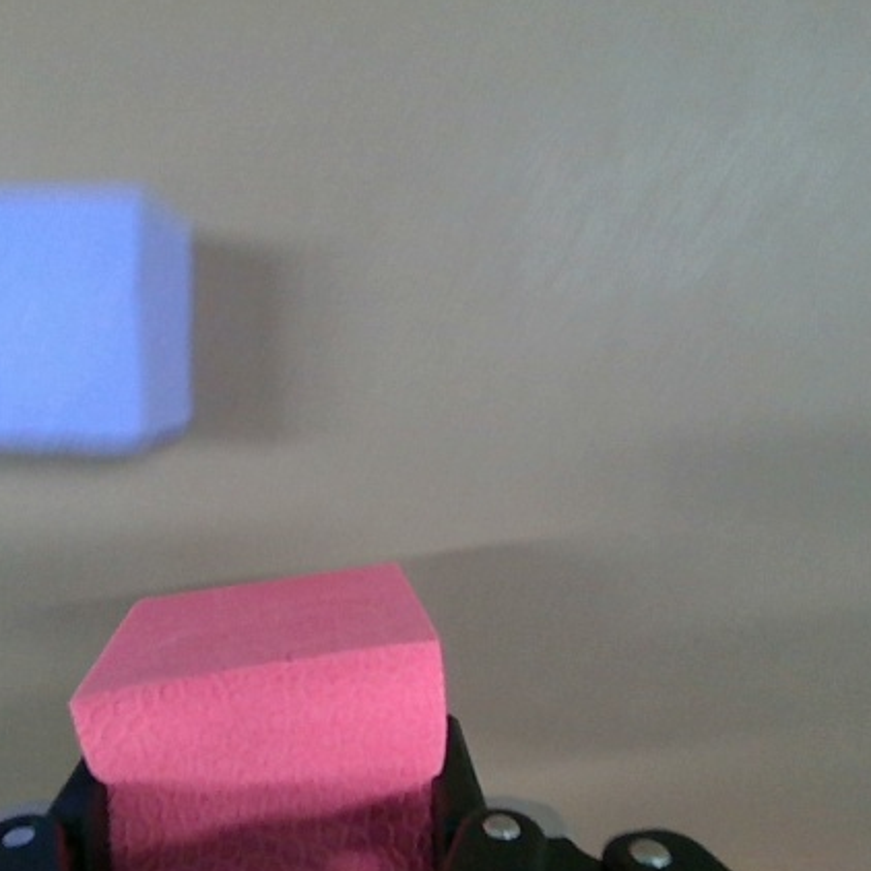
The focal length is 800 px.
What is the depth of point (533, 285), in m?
0.247
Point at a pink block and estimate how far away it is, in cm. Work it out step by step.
Position in the image: (259, 723)
Edge pixels: (112, 795), (441, 748)
Span in the image = √((441 − 112)² + (795 − 748)²) = 332 px
Physical span ≈ 5.4 cm
Depth = focal length × physical span / span in the image = 800 × 5.4 / 332 = 13.0 cm
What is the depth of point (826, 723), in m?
0.259
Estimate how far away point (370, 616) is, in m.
0.149
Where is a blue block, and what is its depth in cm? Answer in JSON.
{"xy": [48, 289], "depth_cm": 16.9}
